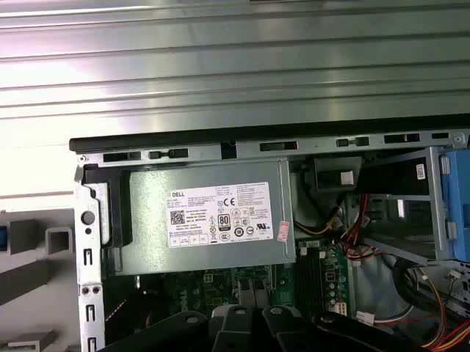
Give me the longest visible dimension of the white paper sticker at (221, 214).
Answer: 7.7 cm
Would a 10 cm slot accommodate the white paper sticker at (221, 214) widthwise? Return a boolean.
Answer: True
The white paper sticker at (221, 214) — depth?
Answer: 21.5 cm
